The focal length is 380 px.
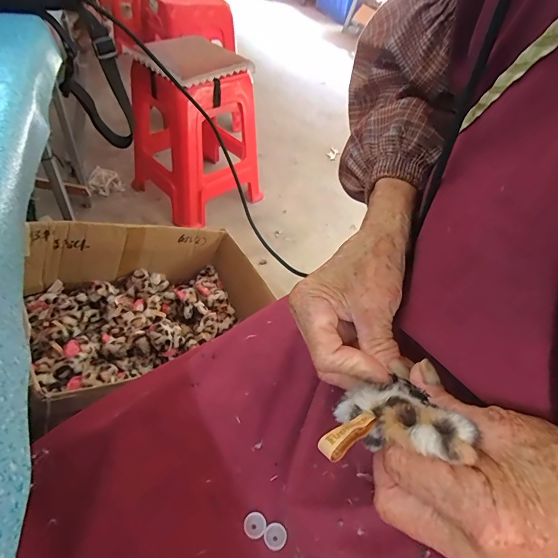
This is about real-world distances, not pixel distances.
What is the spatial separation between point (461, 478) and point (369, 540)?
0.116 m

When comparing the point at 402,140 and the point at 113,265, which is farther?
the point at 113,265

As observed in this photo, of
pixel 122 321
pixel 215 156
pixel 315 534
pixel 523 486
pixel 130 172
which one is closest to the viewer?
pixel 523 486

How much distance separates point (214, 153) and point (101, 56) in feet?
3.505

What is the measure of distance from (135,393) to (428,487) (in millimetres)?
243

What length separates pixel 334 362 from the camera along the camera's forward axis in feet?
0.752

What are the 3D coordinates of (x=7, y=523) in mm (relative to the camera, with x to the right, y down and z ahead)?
(-97, 88, 136)

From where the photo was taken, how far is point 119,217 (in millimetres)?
1367

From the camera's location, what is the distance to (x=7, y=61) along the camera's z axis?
0.337 m

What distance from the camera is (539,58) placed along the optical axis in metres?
0.161

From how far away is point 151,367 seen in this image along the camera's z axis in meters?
0.849

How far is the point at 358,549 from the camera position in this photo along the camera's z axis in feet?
0.795

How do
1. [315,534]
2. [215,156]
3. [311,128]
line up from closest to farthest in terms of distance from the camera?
[315,534]
[215,156]
[311,128]

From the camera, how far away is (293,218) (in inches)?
57.70

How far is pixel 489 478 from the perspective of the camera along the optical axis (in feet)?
0.537

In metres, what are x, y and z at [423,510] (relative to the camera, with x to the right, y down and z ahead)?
(0.069, 0.111, 0.180)

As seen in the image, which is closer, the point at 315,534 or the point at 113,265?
the point at 315,534

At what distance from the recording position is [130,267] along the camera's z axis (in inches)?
36.74

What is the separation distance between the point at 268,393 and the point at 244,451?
5.0 cm

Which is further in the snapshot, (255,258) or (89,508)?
(255,258)

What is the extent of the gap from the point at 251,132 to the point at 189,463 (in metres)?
1.231

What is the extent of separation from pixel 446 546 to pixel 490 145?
0.192 m

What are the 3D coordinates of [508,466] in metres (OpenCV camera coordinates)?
(0.102, 0.083, 0.168)
